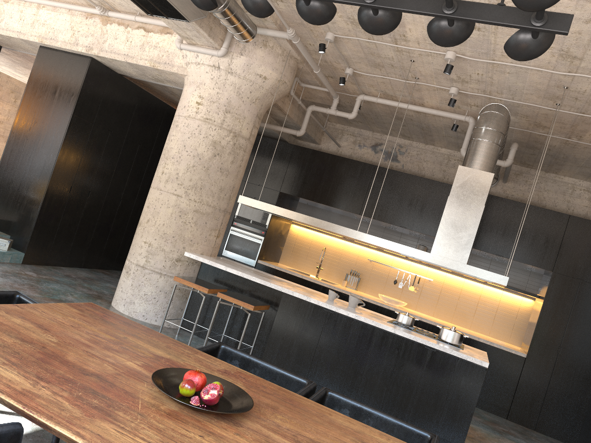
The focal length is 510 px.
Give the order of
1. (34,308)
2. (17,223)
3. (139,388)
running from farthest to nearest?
1. (17,223)
2. (34,308)
3. (139,388)

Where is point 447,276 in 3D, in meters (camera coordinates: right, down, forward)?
(2.57, 0.92, 8.64)

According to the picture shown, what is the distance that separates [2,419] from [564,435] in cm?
686

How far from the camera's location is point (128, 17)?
261 inches

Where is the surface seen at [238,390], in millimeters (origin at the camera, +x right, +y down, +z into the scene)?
(-254, 745, 2260)

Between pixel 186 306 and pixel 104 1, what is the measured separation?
404 centimetres

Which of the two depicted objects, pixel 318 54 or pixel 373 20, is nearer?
pixel 373 20

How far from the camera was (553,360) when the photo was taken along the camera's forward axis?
7071mm

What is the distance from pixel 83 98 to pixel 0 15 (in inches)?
78.6

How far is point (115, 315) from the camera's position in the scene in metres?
2.99

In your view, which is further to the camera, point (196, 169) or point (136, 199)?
point (136, 199)

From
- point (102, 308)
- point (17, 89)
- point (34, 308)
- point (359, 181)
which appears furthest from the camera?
point (17, 89)

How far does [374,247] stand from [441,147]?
83.1 inches

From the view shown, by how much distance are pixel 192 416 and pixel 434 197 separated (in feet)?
21.6

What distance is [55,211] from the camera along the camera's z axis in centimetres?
728

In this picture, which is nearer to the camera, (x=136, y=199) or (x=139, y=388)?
(x=139, y=388)

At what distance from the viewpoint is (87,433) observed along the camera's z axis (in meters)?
1.55

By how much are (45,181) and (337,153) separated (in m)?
4.98

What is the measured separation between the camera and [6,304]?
2532mm

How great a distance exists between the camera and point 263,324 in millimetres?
5959

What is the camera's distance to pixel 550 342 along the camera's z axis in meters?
7.11

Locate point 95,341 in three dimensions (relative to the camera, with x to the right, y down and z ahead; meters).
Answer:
(-0.94, 0.57, 2.41)

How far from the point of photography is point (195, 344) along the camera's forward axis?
5856mm
